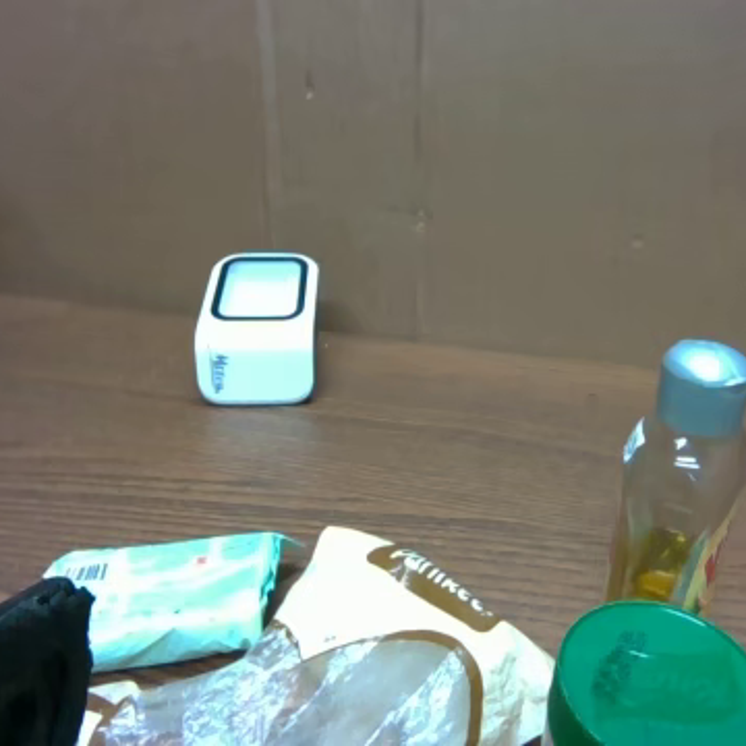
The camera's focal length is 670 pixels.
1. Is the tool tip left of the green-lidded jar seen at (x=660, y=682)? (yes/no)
Yes.
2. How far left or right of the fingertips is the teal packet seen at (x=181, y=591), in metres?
0.123 metres to the left, approximately.
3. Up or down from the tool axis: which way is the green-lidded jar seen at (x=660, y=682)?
Move the gripper down.
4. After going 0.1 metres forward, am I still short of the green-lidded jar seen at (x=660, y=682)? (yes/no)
No.
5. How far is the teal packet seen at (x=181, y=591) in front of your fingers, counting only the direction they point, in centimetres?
About 16.8 centimetres along the axis.
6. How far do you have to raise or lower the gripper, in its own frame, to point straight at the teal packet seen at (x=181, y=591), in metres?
You'd move 0.152 metres down.
